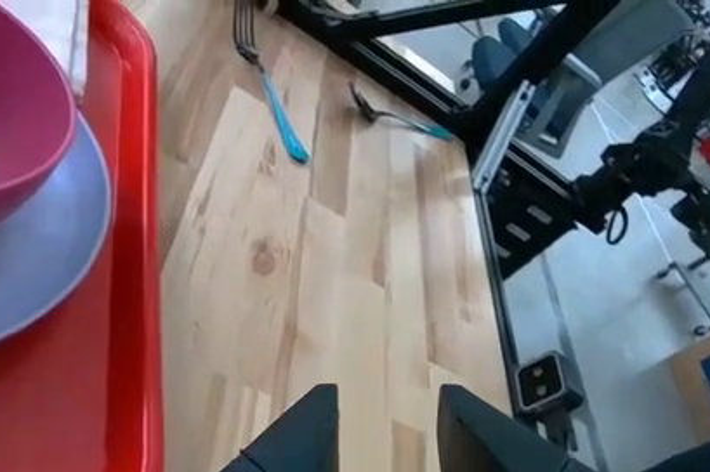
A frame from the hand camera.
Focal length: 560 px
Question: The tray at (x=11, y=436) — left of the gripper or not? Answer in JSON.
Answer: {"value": true}

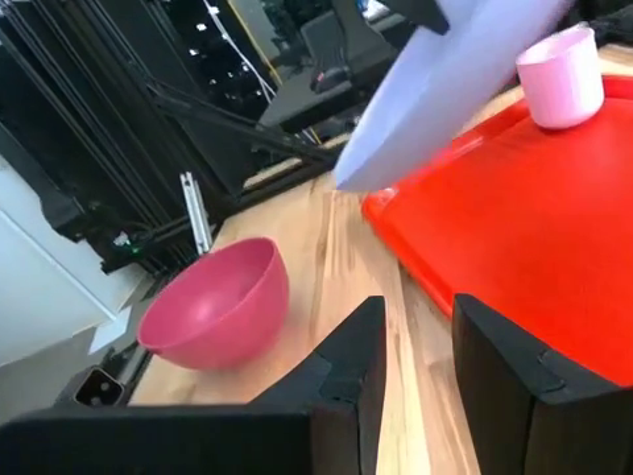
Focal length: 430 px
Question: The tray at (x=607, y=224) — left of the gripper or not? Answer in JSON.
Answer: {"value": false}

